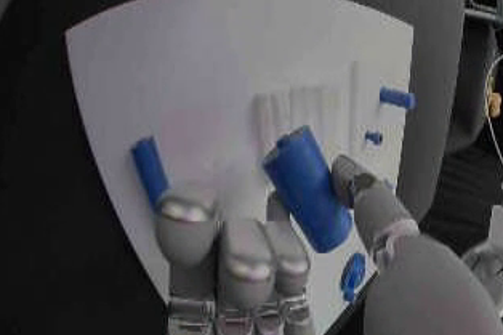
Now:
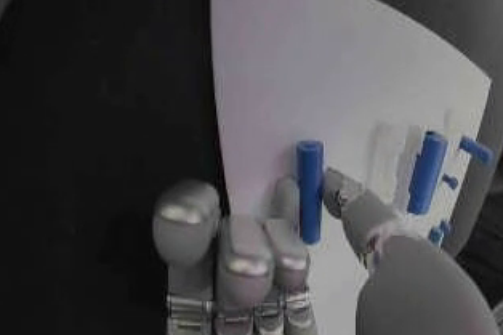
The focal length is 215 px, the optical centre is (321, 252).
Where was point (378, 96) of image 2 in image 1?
[246, 71]
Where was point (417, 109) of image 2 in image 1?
[304, 71]
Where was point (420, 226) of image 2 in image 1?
hidden
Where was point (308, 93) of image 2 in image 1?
[163, 96]
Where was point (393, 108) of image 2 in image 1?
[268, 77]
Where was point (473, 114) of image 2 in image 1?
[394, 64]
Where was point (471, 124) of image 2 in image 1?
[395, 75]
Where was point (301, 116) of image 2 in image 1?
[161, 118]
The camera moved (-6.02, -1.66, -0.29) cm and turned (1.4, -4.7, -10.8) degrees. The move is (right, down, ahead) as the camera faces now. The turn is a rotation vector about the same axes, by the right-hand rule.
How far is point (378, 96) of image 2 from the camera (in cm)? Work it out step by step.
In image 1: (246, 71)
Lens distortion: too large to triangulate
Depth ≈ 12.7 cm
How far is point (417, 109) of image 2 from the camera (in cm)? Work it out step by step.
In image 1: (304, 71)
Lens distortion: too large to triangulate
Depth ≈ 15.6 cm
